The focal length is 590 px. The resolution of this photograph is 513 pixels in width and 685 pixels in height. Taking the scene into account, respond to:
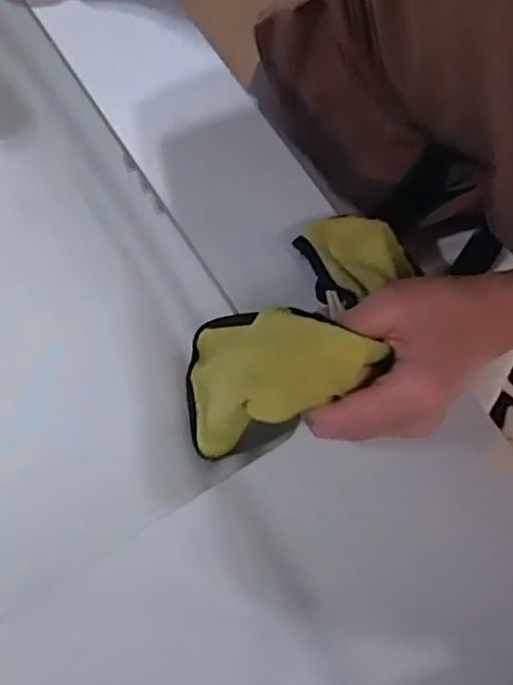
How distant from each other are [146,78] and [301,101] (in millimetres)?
185

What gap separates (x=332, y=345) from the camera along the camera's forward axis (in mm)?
299

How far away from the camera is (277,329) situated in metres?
0.318

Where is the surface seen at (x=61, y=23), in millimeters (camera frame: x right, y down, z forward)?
(-143, -229, 438)

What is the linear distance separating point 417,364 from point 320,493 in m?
0.165

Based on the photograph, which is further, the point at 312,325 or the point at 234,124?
the point at 234,124

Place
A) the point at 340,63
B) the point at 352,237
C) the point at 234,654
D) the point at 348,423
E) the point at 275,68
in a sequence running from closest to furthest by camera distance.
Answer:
the point at 348,423 < the point at 234,654 < the point at 352,237 < the point at 340,63 < the point at 275,68

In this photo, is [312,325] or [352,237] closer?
[312,325]

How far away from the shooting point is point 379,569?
1.260ft

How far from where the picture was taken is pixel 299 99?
0.565 meters

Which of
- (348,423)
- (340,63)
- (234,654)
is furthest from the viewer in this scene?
(340,63)

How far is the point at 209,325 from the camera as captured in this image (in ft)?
1.306

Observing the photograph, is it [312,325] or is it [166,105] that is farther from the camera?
[166,105]

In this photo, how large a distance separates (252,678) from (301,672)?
3.0cm

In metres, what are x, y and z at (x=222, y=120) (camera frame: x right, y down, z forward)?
(-0.026, -0.151, 0.425)

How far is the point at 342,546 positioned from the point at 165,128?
0.312m

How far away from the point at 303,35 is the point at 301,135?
0.286ft

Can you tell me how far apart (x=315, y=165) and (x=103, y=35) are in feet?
0.806

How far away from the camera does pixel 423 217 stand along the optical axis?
563 millimetres

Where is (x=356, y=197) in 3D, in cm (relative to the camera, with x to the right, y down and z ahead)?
(9.0, -13.2, 58.6)

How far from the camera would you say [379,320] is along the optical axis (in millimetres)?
312

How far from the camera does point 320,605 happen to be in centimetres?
36.7

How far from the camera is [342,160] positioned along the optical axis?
22.58 inches
